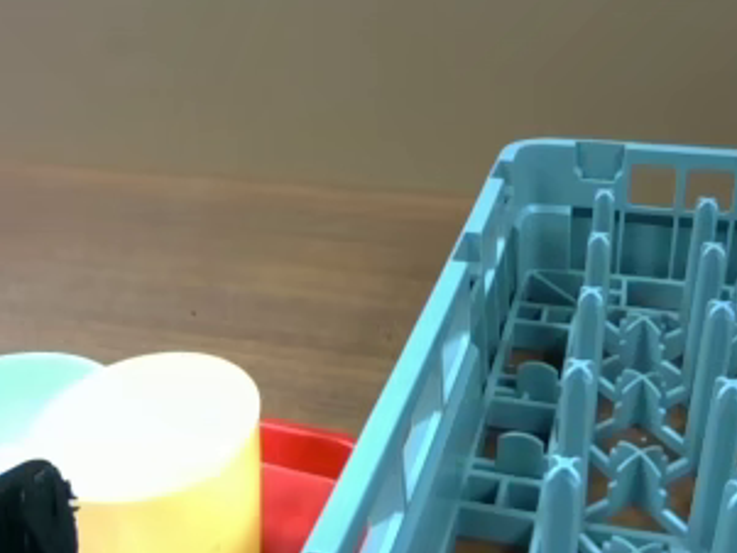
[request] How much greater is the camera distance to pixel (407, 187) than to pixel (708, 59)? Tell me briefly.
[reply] About 12 centimetres further away.
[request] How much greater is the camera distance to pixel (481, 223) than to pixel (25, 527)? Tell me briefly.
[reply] About 28 centimetres further away.
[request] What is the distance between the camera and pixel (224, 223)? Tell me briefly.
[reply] 63 centimetres, roughly.
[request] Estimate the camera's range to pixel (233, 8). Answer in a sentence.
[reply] Pixel (233, 8) sits about 64 centimetres away.
